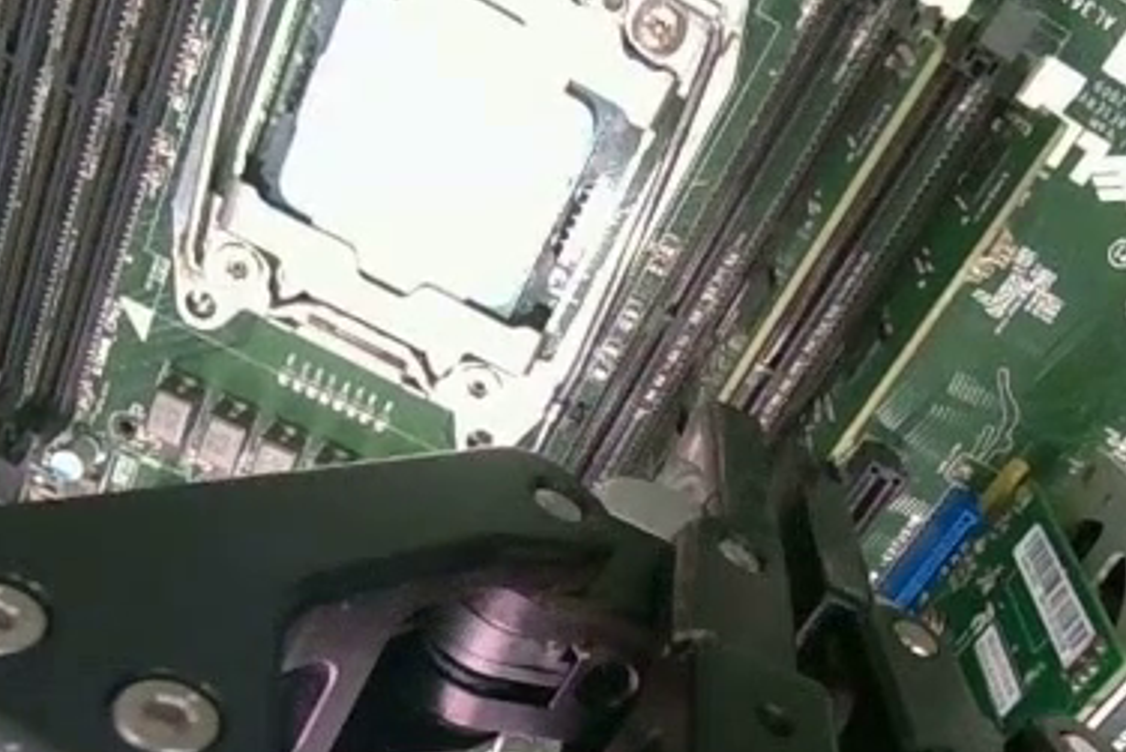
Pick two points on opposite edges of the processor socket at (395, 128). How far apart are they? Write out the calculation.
Physical span ≈ 7.6 cm
Edge pixels: (215, 75), (663, 207)
Span in the image = √((663 - 215)² + (207 - 75)²) = 467 px
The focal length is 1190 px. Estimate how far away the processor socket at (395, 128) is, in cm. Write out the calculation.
Distance = focal length · physical span / span in the image = 1190 · 7.6 / 467 = 19.4 cm
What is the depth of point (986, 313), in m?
0.211
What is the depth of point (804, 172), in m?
0.197
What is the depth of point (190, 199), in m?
0.205
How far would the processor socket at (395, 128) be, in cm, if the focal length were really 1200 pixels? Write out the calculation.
Distance = focal length · physical span / span in the image = 1200 · 7.6 / 467 = 19.5 cm
